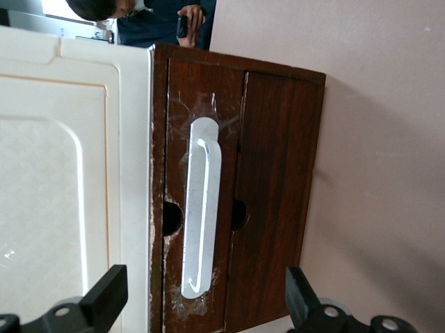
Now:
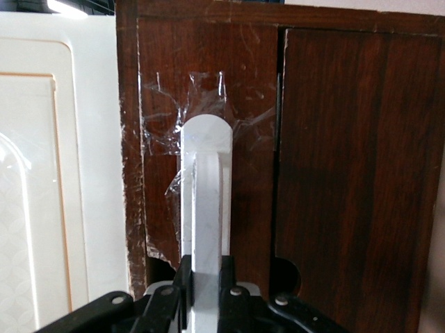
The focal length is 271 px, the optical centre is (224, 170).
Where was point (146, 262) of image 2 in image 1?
[163, 206]
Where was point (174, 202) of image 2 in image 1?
[183, 168]
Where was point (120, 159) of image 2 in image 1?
[148, 143]
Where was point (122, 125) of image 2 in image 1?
[153, 122]
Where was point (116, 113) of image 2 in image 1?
[147, 113]
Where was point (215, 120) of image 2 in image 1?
[210, 121]
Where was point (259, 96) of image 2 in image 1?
[232, 108]
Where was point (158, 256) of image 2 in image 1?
[172, 201]
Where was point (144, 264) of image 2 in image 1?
[162, 208]
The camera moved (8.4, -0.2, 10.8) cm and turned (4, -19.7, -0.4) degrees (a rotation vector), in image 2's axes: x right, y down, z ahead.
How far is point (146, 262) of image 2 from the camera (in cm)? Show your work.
Same point in image 1: (163, 206)
Lens distortion: small
Without the rotation = (163, 206) rotated by (-4, 19.7, 0.4) degrees = (257, 225)
Shift in x = 257 − 146 = 111 px
Pixels from centre = 257 − 224 = 33 px
Depth = (focal length × move right − pixels from centre × move ahead) ÷ shift = (271 × 8.4 − 33 × 10.8) ÷ 111 = (2276.4 − 356.4) ÷ 111 = 1920 ÷ 111 = 17.3 cm
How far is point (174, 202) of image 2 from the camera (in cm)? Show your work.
Same point in image 1: (183, 168)
Lens distortion: small
Without the rotation = (183, 168) rotated by (-4, 19.7, 0.4) degrees = (277, 187)
Shift in x = 277 − 174 = 103 px
Pixels from centre = 277 − 224 = 53 px
Depth = (focal length × move right − pixels from centre × move ahead) ÷ shift = (271 × 8.4 − 53 × 10.8) ÷ 103 = (2276.4 − 572.4) ÷ 103 = 1704 ÷ 103 = 16.5 cm
